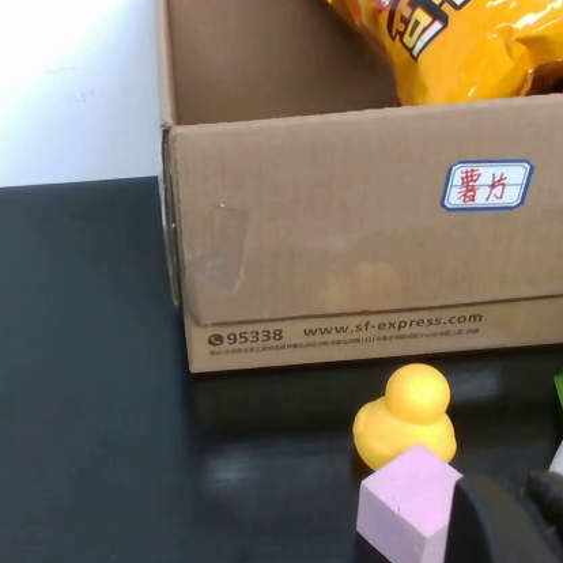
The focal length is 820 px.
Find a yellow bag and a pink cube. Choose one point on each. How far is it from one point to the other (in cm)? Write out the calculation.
Yellow bag: pixel (456, 44), depth ≈ 36.7 cm
Pink cube: pixel (404, 505), depth ≈ 33.6 cm
Offset in the image plane ≈ 20.1 cm
Depth offset = 36.7 - 33.6 = 3.1 cm
Straight-line distance = sqrt(offset in the image plane^2 + depth offset^2) = sqrt(20.1^2 + 3.1^2) = 20.3 cm
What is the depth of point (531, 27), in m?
0.355
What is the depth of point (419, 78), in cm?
38.2
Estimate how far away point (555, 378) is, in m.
0.424
